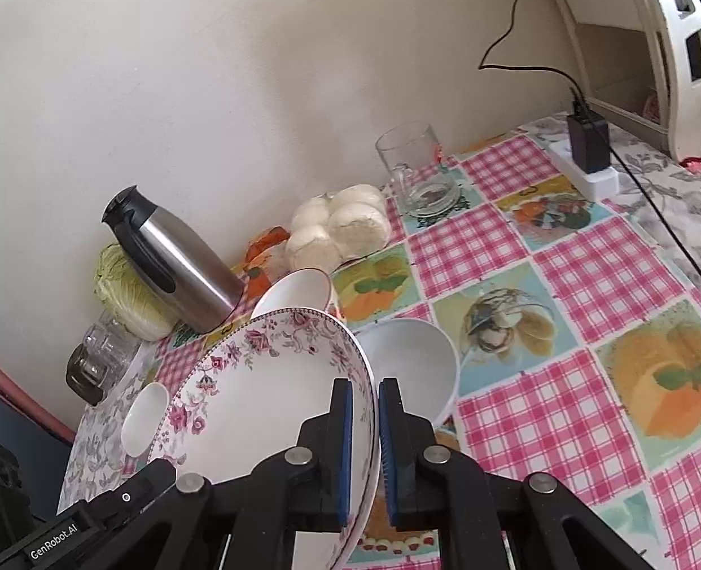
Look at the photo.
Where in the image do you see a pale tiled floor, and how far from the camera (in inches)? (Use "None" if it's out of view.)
None
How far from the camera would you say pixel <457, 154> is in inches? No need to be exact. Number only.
21
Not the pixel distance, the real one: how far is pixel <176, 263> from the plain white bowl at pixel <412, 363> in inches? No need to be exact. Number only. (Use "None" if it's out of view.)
16
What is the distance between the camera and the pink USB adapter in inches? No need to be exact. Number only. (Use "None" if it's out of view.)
None
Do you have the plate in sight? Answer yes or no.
Yes
